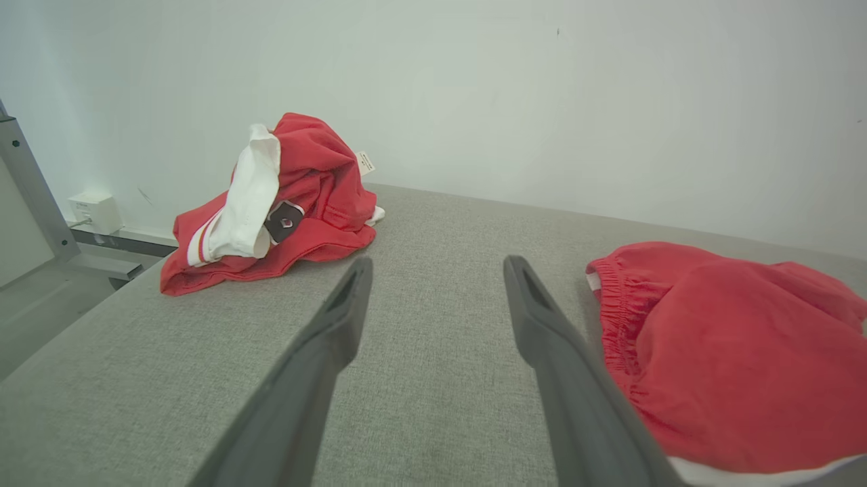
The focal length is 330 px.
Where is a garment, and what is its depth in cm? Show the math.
Pixel: (296, 207)
Endpoints: (175, 224), (359, 173)
Size in the image = sqrt((359 - 175)**2 + (224 - 173)**2) = 191 px
True size ~ 16.9 cm
Depth = focal length * true size / size in the image = 330 * 16.9 / 191 = 29.2 cm
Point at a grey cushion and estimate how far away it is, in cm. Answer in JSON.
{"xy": [122, 401], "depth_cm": 19.4}
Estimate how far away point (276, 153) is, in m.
0.24
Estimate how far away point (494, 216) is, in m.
0.43
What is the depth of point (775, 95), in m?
0.52
